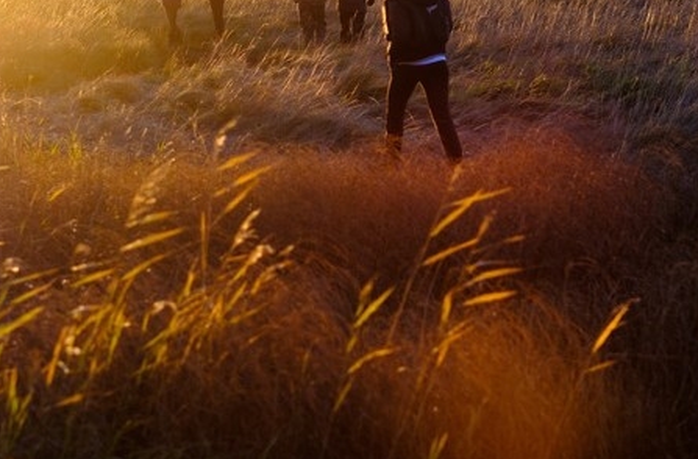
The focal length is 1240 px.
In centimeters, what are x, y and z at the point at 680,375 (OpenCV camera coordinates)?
(147, 65, 583)

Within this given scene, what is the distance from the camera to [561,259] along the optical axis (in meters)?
6.73

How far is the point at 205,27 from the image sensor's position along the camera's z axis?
898 inches

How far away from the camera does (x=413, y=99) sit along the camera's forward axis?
45.8ft

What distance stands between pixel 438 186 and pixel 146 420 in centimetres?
342

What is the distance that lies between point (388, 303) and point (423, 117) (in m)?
7.09

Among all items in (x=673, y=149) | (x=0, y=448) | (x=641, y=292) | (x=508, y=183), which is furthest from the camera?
(x=673, y=149)

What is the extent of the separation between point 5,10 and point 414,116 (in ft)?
38.8

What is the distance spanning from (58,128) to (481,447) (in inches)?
307

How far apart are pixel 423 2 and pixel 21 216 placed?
4497mm

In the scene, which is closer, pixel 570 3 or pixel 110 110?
pixel 110 110

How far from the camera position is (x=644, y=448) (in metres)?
5.35

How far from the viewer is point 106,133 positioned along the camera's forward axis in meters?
10.6

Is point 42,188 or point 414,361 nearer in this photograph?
point 414,361

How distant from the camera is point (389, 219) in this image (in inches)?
273

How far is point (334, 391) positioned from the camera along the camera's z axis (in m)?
4.92

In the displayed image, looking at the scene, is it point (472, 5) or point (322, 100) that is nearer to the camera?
point (322, 100)

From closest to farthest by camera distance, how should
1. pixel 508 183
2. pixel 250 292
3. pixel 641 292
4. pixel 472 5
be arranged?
pixel 250 292
pixel 641 292
pixel 508 183
pixel 472 5

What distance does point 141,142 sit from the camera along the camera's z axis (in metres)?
9.77

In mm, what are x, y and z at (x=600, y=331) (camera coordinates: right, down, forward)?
(1152, 466, 5954)

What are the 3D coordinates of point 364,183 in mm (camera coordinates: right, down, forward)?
(90, -274, 7406)

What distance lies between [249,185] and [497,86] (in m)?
7.67

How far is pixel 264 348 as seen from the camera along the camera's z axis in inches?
198
